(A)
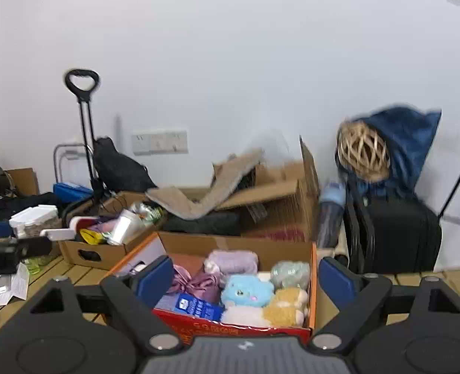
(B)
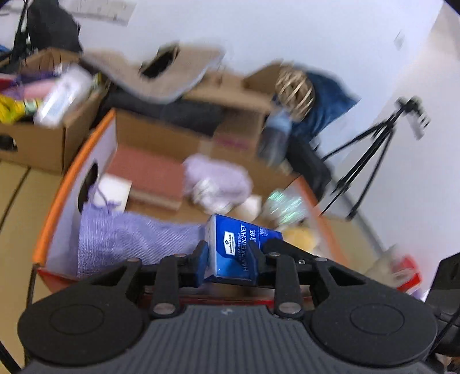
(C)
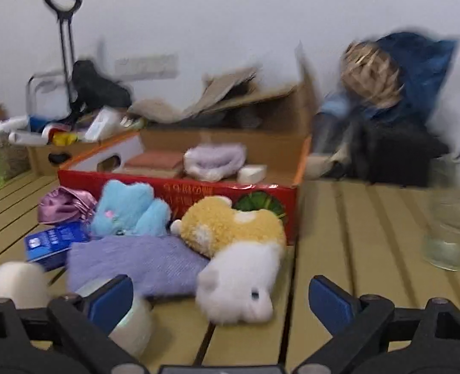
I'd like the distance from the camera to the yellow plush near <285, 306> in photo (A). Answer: 13.6 inches
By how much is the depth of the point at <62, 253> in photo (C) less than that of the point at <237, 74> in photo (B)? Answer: 14.0 inches
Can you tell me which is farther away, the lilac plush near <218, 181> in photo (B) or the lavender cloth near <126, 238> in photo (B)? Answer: the lilac plush
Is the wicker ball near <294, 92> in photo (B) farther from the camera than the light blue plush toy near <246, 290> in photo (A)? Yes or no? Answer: yes
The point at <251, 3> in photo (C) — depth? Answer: 37.2 inches
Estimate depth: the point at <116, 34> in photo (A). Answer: 40.1 inches
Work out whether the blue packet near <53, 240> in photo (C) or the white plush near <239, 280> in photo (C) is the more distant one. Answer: the blue packet
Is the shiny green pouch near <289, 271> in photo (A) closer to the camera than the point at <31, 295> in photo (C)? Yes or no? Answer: no
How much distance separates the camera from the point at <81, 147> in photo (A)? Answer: 47.0 inches
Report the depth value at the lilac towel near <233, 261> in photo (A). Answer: 19.2 inches
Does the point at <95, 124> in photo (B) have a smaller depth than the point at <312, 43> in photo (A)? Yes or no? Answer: yes
